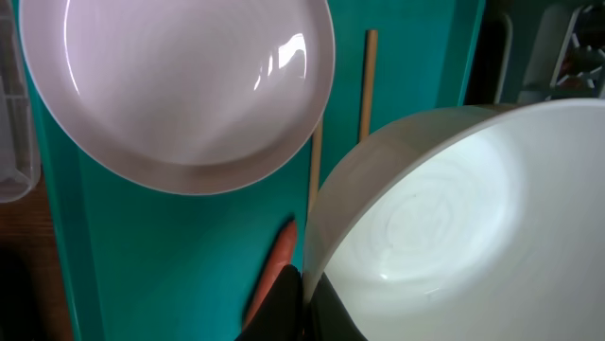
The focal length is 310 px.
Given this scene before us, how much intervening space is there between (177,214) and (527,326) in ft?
0.74

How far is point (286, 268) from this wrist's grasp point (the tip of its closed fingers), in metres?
0.009

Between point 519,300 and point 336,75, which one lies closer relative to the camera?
point 519,300

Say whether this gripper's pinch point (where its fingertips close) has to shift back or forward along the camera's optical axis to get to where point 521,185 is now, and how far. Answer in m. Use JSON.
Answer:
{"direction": "forward", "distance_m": 0.020}

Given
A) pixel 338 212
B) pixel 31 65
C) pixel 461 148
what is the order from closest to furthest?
pixel 338 212 → pixel 461 148 → pixel 31 65

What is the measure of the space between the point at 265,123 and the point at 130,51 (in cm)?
9.9

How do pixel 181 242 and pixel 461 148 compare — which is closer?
pixel 461 148

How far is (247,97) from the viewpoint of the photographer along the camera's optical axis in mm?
222

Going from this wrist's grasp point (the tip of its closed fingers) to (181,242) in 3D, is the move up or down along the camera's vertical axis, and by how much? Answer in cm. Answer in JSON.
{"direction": "down", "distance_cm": 2.4}

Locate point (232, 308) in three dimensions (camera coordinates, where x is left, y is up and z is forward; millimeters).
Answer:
(65, -124, 277)

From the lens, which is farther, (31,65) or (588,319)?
(31,65)

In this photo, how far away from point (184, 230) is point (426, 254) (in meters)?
0.19

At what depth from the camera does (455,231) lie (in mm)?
126

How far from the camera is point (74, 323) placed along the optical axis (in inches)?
9.46

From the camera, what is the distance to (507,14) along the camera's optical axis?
8.59 inches

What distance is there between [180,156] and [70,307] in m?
0.15

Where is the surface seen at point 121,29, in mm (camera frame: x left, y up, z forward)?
(117, 91, 195)

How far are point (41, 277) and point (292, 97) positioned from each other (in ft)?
0.80

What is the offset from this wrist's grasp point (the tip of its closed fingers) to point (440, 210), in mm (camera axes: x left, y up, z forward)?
(-55, 18, 26)

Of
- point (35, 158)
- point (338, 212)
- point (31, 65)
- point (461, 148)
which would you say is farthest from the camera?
point (35, 158)

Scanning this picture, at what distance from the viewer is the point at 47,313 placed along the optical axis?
25.0 centimetres

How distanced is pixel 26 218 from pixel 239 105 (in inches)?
7.03

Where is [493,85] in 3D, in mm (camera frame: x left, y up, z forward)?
(-142, 64, 228)

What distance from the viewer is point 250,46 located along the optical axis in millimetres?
212

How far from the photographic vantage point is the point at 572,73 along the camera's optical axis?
250 mm

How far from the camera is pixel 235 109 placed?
0.22 metres

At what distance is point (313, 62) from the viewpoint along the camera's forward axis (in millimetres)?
217
